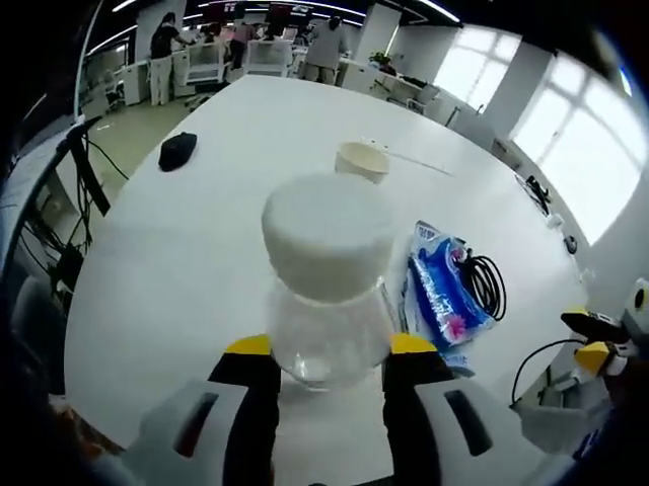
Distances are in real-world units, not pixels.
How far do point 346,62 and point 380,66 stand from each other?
777mm

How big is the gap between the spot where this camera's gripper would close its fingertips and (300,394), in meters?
0.098

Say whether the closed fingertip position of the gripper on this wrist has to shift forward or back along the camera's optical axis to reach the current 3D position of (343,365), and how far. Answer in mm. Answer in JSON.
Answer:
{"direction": "back", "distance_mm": 52}

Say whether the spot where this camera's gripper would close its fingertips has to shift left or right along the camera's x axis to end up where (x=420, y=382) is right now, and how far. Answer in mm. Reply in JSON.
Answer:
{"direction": "right", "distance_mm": 34}

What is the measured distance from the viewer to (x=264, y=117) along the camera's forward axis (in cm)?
43.2

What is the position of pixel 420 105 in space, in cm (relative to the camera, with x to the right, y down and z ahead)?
(129.6, -194.6, 244.6)

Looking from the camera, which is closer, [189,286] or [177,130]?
[189,286]

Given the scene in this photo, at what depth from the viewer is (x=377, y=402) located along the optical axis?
16.4 cm

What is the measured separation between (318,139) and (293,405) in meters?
0.454

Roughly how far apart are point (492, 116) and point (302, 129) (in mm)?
3292

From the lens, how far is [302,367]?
7.4cm

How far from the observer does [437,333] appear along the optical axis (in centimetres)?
20.3

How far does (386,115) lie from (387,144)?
11.40 inches

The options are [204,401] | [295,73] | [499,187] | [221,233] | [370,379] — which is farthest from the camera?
[295,73]

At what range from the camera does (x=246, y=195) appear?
0.904 feet

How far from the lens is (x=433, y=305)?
8.60 inches

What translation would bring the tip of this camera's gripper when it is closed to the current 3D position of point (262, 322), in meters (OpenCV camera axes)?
(-0.063, 0.029, 0.064)

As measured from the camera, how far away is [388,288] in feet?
0.812

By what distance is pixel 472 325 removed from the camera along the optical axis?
0.649 ft

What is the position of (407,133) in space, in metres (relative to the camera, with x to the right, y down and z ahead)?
(0.255, -0.358, 0.617)

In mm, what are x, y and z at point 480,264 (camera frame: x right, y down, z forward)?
(250, 41, 293)

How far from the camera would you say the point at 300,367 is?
0.074m

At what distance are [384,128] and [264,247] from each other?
21.58 inches

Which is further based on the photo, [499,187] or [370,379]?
[499,187]

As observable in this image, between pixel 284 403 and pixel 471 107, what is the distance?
406.5 cm

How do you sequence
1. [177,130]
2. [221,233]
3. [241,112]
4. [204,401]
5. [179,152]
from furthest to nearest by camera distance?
[241,112], [177,130], [179,152], [221,233], [204,401]

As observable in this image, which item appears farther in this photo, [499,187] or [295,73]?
[295,73]
